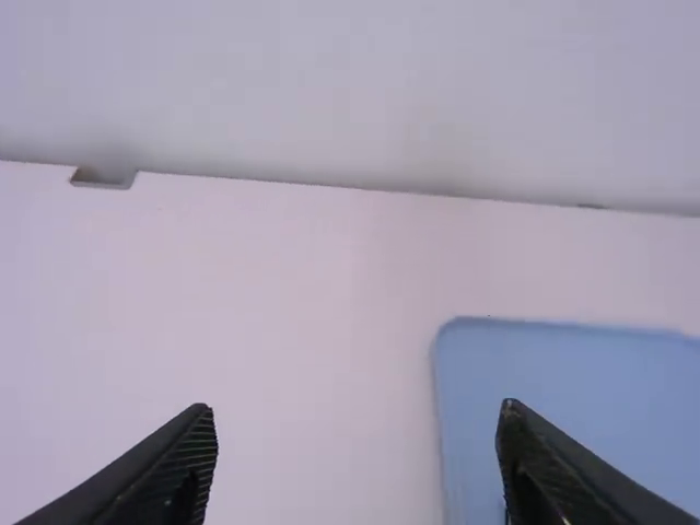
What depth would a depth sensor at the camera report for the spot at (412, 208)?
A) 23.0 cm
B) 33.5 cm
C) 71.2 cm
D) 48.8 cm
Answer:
D
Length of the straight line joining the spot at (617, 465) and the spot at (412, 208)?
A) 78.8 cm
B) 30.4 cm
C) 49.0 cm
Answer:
B
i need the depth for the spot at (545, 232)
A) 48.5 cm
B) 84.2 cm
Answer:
A
